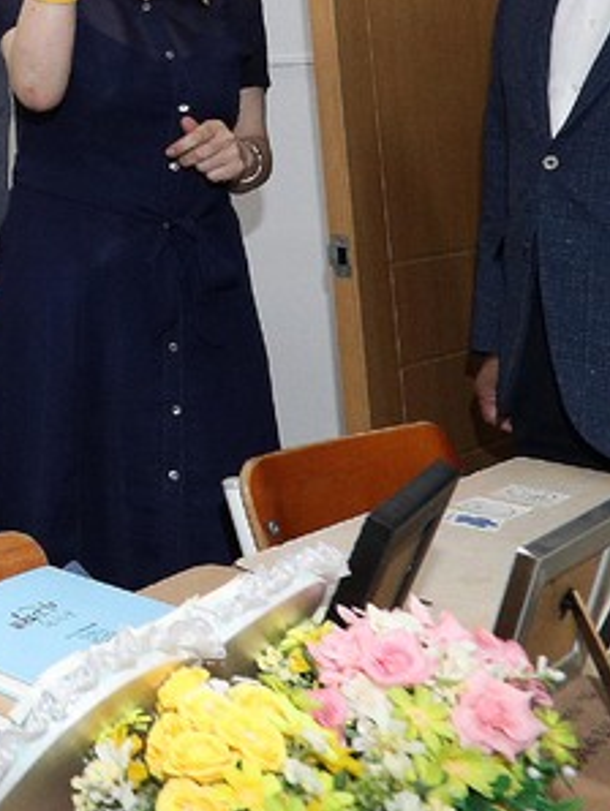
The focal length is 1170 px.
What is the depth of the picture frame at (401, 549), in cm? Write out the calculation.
Opposite edges: (450, 465), (330, 615)
Real size ≈ 13.9 cm
Size in the image = √((450 - 330)² + (615 - 465)²) = 192 px
Depth = focal length · real size / size in the image = 1170 · 13.9 / 192 = 84.7 cm
